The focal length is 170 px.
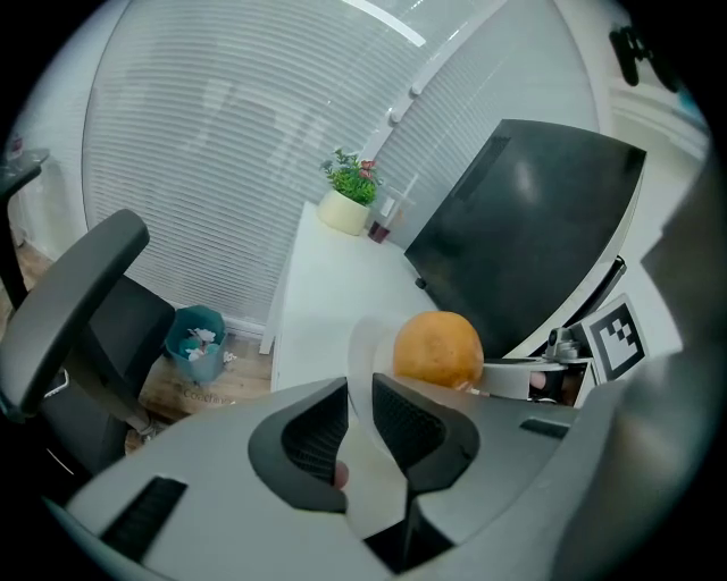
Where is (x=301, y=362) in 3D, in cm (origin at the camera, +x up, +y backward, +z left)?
(-5.5, -12.1, 4.8)

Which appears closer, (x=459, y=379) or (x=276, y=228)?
(x=459, y=379)

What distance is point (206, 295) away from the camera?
1.894 ft

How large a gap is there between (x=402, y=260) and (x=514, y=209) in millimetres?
314

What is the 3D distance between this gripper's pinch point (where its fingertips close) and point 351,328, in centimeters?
7.3

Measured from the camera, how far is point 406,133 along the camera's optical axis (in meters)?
0.384

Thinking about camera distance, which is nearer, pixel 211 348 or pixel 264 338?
pixel 211 348

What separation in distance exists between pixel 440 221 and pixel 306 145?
403 mm

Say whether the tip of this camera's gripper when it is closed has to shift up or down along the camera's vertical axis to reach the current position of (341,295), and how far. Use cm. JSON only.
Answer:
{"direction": "up", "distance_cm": 4.7}

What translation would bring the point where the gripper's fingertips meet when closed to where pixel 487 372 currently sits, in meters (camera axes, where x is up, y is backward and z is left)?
(-0.023, -0.021, -0.107)

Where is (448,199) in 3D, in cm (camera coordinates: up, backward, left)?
(22.2, -36.0, -20.2)

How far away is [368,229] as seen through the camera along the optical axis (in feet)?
1.689

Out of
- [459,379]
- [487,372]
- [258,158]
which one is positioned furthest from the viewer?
[258,158]

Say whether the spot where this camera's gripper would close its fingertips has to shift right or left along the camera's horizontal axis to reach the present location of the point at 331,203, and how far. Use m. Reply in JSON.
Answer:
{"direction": "left", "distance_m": 0.083}

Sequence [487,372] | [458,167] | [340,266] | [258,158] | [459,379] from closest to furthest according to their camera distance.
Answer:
1. [459,379]
2. [487,372]
3. [340,266]
4. [258,158]
5. [458,167]

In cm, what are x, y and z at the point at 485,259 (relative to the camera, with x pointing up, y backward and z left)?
(5.5, -25.9, -21.1)

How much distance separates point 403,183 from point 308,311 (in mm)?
527

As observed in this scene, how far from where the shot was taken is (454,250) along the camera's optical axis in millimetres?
319

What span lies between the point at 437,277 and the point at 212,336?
80.7 cm

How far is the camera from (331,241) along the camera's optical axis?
321mm

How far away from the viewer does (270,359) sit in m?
0.774

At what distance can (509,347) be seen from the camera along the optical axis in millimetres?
196

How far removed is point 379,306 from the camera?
240 mm

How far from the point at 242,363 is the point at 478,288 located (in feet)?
3.066

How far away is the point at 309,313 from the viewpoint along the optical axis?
6.37 inches

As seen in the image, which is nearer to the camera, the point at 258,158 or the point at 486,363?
the point at 486,363

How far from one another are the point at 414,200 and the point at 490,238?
0.360 meters
